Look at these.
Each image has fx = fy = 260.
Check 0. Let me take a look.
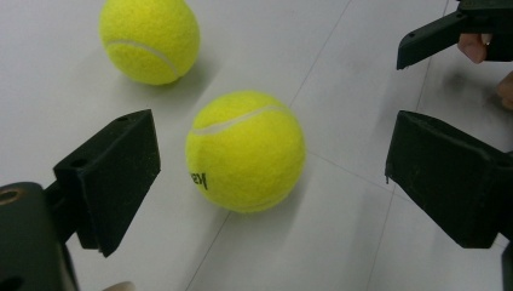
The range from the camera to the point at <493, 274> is 16.2 cm.
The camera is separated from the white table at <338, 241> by 16.4 cm.
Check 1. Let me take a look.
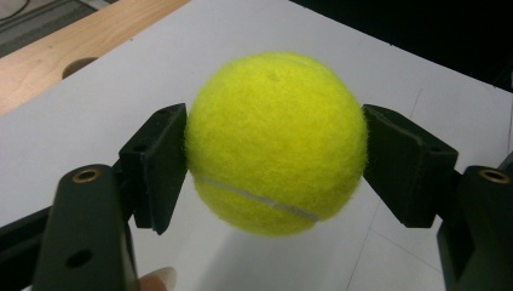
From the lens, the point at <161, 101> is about 24.6 cm away.
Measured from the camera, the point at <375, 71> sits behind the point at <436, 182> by 22.8 cm.
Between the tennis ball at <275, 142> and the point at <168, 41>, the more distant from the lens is the point at <168, 41>.
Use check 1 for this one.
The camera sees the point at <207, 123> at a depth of 9.2 cm.
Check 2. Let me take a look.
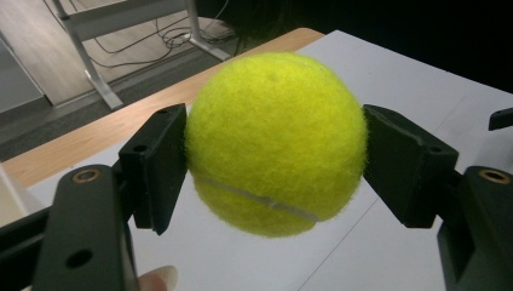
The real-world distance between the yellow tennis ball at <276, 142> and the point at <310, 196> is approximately 2.2 cm.
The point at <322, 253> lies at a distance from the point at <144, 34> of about 244.1 cm.
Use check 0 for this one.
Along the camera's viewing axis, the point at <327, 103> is 21.4 cm out.
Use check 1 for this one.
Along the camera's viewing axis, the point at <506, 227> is 5.5 cm out.
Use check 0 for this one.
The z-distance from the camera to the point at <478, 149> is 6.3 cm.
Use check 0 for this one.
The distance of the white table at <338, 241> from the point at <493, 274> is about 9.8 cm.
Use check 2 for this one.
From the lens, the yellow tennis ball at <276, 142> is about 8.5 cm away.
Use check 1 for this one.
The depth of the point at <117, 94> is 24.4 cm.
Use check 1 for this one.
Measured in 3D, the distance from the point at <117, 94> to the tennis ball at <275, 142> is 21.4 cm.
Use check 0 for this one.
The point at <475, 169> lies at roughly 6.3 cm from the camera.
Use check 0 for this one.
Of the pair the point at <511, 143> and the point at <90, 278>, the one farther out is the point at <511, 143>.
